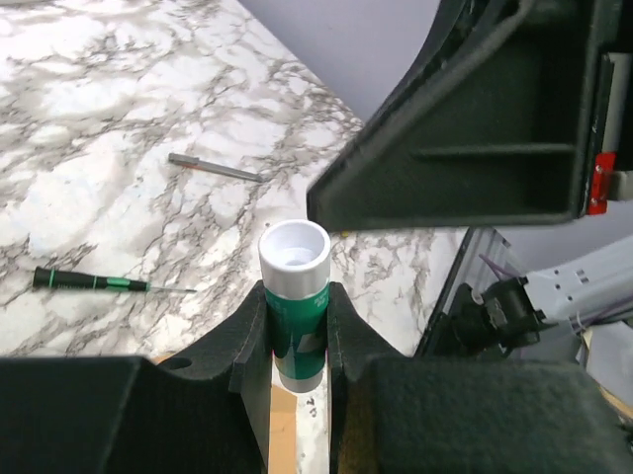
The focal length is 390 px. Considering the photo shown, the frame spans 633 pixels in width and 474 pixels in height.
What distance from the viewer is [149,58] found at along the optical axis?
1.871 ft

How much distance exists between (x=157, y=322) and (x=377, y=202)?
34.1cm

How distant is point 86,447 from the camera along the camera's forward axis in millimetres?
29

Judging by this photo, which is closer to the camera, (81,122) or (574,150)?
(574,150)

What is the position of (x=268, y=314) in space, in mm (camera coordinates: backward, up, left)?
(-113, -21, 15)

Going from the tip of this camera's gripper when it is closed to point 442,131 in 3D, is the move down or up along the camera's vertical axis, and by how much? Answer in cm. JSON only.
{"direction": "up", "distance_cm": 5.3}

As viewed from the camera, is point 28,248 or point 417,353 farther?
point 417,353

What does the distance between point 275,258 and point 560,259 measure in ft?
2.746

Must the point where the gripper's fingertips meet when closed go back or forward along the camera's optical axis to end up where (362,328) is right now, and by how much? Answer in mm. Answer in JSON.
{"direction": "back", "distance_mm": 52}

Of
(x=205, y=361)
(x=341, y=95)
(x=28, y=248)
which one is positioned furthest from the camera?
(x=341, y=95)

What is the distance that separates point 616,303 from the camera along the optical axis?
725 millimetres

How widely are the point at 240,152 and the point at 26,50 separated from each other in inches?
11.14

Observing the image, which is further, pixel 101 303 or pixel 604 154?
pixel 101 303

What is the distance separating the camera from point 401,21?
0.675 metres

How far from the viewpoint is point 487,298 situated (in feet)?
1.766

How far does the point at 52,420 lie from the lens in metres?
0.030

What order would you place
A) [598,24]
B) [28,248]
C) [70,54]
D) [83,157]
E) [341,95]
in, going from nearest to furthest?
[598,24] → [28,248] → [83,157] → [70,54] → [341,95]

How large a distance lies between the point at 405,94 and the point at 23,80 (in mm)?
513

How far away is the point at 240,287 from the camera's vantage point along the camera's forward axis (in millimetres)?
461

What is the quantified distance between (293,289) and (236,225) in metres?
0.411

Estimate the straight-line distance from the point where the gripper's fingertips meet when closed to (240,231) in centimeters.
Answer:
36.5

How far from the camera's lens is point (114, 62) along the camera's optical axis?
53.2cm

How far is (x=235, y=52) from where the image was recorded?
0.682m

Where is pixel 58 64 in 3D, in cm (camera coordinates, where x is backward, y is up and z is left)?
(-48.5, 22.4, 33.0)

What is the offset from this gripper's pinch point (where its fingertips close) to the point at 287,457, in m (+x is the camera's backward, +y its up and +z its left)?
(-0.238, -0.199, 0.026)

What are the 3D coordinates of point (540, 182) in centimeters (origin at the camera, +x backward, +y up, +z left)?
(-12.5, 1.9, -7.2)

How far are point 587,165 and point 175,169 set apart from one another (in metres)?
0.469
